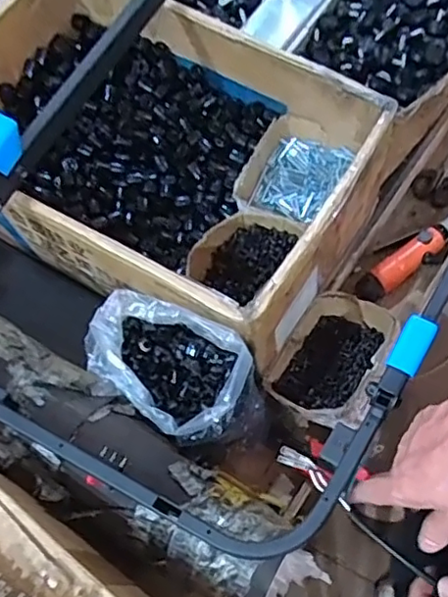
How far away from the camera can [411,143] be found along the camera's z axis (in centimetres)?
93.3

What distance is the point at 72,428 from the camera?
610 millimetres

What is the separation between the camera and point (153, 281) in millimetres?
713

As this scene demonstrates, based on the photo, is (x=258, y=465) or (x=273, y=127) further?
(x=273, y=127)

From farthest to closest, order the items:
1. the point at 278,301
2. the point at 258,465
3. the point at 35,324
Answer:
the point at 35,324, the point at 258,465, the point at 278,301

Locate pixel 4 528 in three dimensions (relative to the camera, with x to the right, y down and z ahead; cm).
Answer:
(-19.2, 20.1, 52.4)

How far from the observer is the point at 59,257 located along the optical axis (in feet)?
2.737

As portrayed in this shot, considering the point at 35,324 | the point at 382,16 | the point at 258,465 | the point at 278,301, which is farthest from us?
the point at 382,16

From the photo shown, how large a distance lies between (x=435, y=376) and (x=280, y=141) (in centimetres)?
89.3

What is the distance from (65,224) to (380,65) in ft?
1.720

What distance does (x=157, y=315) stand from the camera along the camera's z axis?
2.261ft

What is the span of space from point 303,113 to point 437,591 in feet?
2.117

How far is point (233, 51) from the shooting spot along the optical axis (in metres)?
0.885

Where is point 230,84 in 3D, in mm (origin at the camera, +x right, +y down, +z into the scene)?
(14, -293, 948)

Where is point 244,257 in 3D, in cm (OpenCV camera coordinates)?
(2.9, -5.0, 84.5)

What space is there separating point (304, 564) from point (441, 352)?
113.5 centimetres

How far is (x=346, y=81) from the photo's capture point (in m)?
0.800

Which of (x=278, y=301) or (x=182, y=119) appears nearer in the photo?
(x=278, y=301)

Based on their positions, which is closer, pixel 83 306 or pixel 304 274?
pixel 304 274

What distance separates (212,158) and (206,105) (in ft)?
0.255

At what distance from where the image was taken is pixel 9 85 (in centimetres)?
95.3

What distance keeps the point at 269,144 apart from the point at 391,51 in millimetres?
230

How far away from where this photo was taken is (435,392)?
1.555 m
